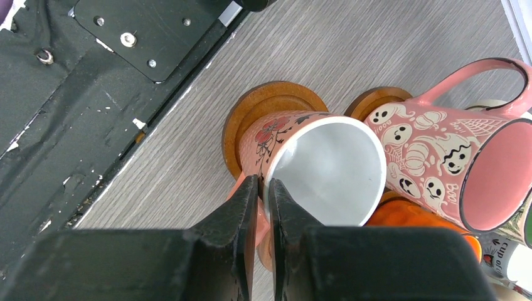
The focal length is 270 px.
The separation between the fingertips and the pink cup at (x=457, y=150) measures 13.8 centimetres.
